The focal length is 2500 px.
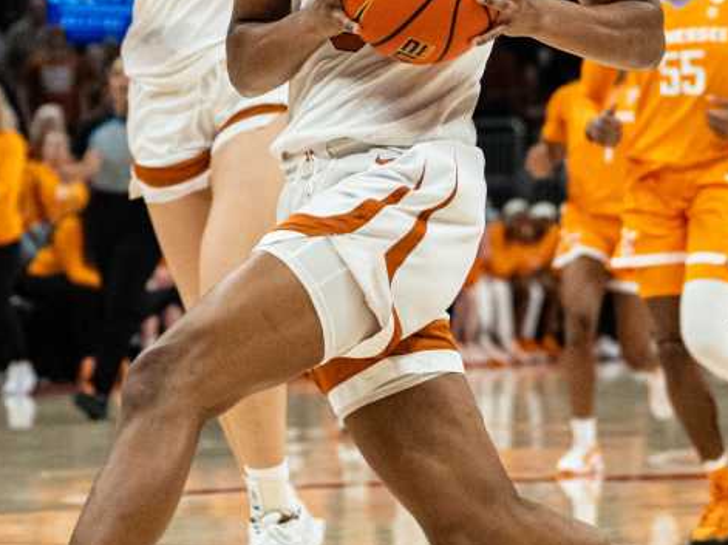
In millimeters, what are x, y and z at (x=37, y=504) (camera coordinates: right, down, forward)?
(-1240, 882, 9641)

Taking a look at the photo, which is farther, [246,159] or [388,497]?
[388,497]

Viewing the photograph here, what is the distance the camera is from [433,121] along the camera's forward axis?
185 inches

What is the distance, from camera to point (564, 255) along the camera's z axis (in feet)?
37.3

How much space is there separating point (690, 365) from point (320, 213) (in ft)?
14.4

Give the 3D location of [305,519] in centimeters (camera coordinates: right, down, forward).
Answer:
(-16, 70, 709)

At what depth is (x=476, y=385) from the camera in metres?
18.1

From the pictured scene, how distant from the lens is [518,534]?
4.59 m

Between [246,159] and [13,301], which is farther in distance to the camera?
[13,301]

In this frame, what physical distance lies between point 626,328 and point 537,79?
12.3m

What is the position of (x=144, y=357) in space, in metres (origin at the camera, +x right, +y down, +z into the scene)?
(-0.38, 0.15, 4.34)

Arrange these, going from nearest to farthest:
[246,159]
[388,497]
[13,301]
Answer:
[246,159] < [388,497] < [13,301]

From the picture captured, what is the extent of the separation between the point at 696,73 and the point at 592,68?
1.50 metres

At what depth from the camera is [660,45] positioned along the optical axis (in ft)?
15.7

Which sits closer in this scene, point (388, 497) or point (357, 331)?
point (357, 331)

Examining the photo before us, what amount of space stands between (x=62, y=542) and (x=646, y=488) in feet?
9.28

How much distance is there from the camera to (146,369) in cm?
435

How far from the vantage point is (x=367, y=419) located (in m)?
4.63

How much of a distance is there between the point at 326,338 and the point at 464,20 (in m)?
0.61

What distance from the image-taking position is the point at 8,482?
10598 millimetres

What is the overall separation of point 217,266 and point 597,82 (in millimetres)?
3342

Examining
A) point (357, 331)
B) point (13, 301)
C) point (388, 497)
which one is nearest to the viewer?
point (357, 331)

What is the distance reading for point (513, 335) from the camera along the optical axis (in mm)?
22325
